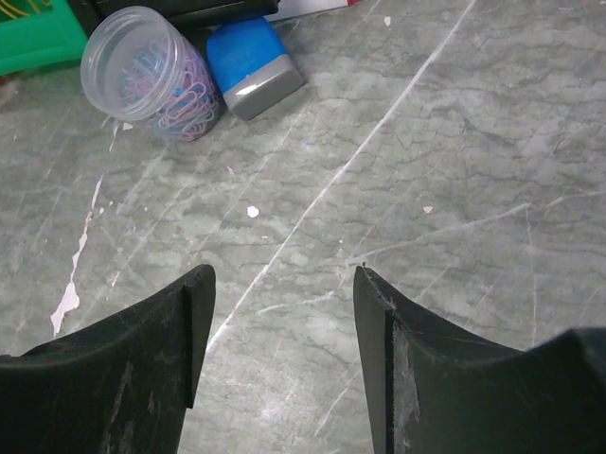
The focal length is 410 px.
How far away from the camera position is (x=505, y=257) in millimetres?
199

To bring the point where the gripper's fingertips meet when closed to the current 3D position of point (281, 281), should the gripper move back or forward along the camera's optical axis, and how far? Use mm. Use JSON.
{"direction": "forward", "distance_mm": 82}

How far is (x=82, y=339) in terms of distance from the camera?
0.081 metres

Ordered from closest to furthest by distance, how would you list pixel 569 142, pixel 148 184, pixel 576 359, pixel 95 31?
pixel 576 359 < pixel 569 142 < pixel 95 31 < pixel 148 184

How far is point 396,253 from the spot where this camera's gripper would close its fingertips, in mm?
86

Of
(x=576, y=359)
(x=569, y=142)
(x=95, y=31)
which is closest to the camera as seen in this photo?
(x=576, y=359)

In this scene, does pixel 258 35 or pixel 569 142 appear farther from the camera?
pixel 258 35

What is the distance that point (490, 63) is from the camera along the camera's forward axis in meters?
0.209

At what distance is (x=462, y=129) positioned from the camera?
0.689 ft

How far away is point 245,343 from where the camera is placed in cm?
23.5

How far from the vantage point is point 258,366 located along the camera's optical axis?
231 mm

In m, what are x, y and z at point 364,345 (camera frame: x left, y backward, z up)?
(-0.018, -0.123, -0.035)

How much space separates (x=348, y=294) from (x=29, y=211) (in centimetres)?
24.2

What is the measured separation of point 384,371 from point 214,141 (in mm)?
196

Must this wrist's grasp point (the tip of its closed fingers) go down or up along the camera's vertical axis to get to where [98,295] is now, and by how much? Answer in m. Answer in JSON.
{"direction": "down", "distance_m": 0.027}

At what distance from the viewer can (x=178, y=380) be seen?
0.104 m

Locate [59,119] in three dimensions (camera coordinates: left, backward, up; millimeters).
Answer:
(178, -296, 78)

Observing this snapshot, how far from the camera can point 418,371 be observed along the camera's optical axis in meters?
0.068

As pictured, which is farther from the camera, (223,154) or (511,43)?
(223,154)

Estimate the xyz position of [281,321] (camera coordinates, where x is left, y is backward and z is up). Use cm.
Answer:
(1.2, -22.9, -5.3)

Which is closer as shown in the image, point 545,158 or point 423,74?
point 545,158

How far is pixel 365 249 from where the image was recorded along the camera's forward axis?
0.219 metres

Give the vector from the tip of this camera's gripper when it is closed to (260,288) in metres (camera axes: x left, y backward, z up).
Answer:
(0.017, -0.086, -0.017)

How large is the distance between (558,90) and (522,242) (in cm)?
7.6

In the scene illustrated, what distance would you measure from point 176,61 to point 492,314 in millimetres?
201

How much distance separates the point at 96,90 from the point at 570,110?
0.793 feet

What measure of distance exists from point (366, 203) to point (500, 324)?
3.47 inches
